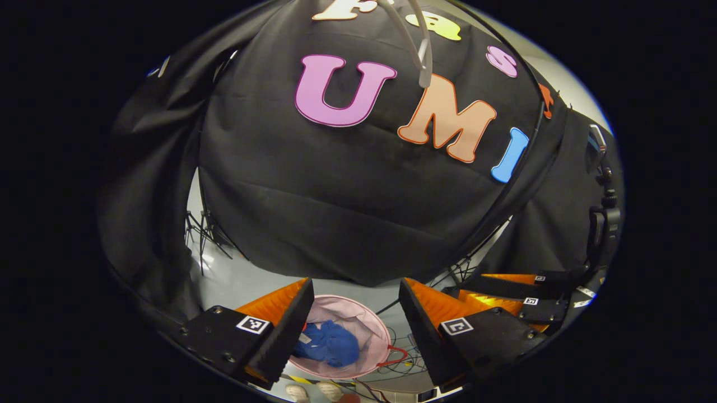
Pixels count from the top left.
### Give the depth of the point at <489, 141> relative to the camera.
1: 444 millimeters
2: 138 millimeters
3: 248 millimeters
1

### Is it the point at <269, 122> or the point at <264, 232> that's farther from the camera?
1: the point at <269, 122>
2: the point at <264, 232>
2

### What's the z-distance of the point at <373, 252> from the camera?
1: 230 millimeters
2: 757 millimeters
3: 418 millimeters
2

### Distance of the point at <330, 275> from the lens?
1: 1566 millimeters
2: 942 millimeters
2

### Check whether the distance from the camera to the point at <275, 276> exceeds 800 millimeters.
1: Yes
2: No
1

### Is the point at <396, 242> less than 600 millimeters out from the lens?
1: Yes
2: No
2

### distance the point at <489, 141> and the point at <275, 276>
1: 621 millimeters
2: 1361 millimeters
2

